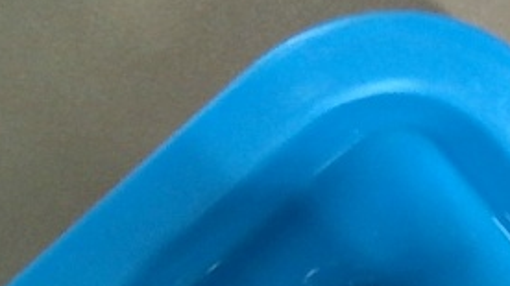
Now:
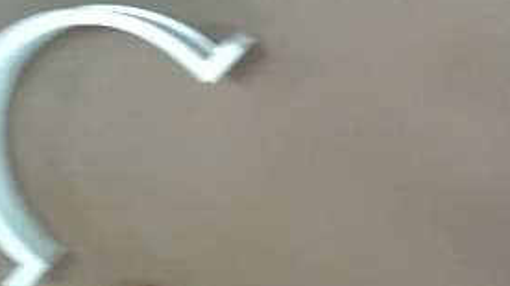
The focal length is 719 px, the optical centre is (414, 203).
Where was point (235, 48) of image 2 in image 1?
out of view
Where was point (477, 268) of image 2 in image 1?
out of view
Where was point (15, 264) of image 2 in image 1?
out of view
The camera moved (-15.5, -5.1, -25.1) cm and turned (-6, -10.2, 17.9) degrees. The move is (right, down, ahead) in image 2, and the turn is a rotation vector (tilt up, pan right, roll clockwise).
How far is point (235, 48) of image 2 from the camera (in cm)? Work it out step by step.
In image 1: out of view, so can't triangulate
Depth ≈ 35.3 cm
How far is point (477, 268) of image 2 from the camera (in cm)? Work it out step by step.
In image 1: out of view, so can't triangulate
Depth ≈ 41.2 cm
